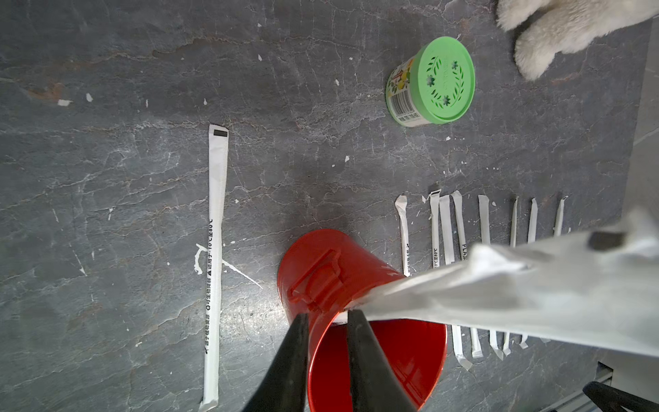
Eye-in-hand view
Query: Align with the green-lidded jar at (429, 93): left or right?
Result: right
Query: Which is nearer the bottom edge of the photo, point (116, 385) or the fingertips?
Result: point (116, 385)
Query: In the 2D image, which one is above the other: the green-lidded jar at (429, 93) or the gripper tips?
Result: the green-lidded jar at (429, 93)
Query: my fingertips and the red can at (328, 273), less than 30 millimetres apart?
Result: no
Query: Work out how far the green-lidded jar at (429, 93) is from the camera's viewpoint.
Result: approx. 202 millimetres
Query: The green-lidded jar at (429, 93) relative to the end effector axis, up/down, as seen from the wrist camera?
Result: 72 millimetres up
